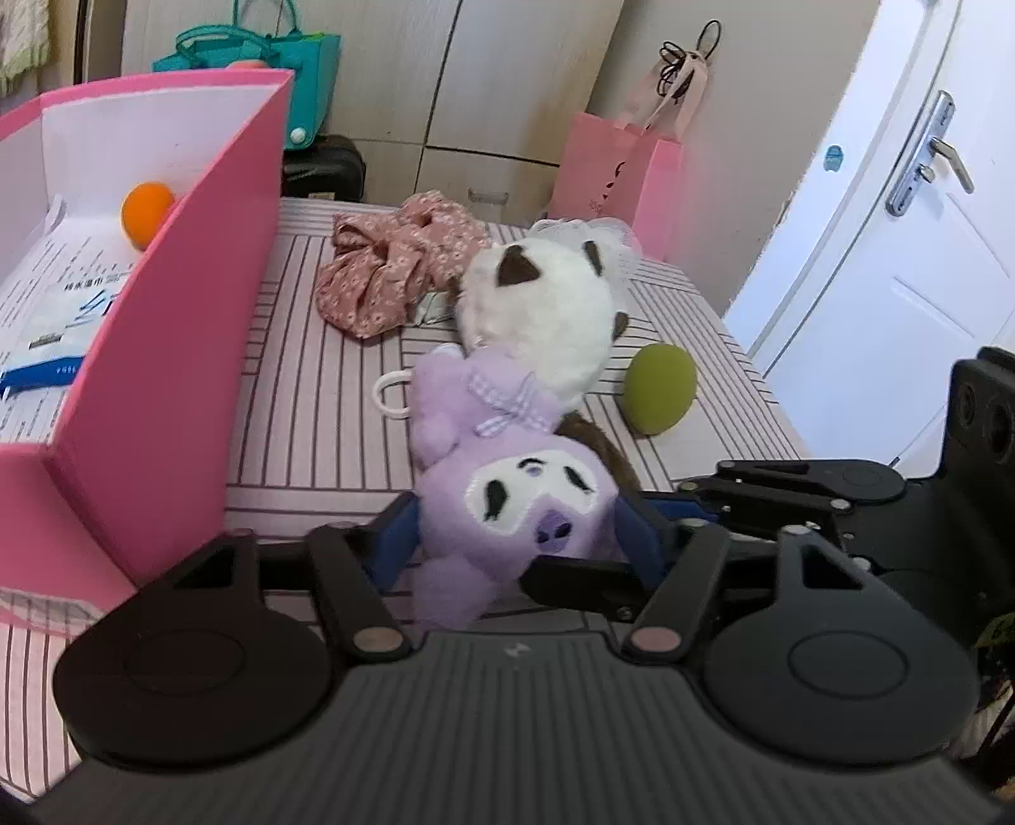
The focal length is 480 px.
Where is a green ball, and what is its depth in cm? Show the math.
Position in the image: (660, 382)
Edges: (650, 435), (668, 344)
Span in pixels = √((668 − 650)² + (435 − 344)²) = 93 px
Real span ≈ 4.9 cm
Distance = focal length × real span / span in pixels = 480 × 4.9 / 93 = 25.3 cm
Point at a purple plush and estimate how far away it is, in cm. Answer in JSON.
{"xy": [509, 491], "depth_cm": 14.9}
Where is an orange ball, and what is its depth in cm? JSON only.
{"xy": [146, 210], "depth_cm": 20.8}
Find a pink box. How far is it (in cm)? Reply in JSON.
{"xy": [125, 488], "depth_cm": 6.1}
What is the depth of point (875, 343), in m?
0.669
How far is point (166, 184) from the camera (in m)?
0.230
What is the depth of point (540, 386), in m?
0.183
